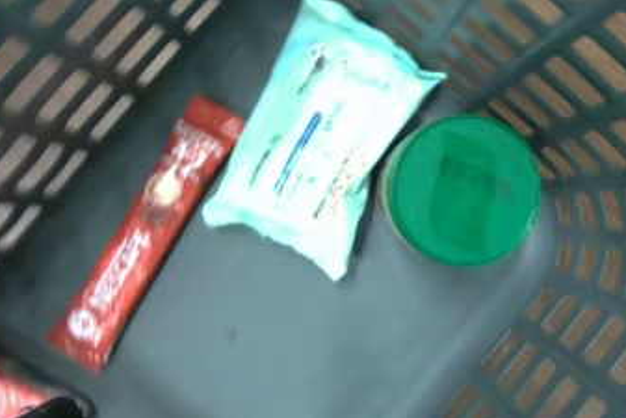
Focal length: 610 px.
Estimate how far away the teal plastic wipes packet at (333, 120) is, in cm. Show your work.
Physical span ≈ 12.1 cm
Edge pixels: (275, 241), (377, 30)
Span in pixels = √((377 - 275)² + (241 - 30)²) = 234 px
Distance from the camera = focal length · physical span / span in pixels = 610 · 12.1 / 234 = 31.5 cm
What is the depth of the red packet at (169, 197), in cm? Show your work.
Physical span ≈ 15.9 cm
Edge pixels: (72, 358), (223, 108)
Span in pixels = √((223 - 72)² + (358 - 108)²) = 292 px
Distance from the camera = focal length · physical span / span in pixels = 610 · 15.9 / 292 = 33.2 cm
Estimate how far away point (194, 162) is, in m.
0.322
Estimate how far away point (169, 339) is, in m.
0.335
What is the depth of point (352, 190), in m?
0.309
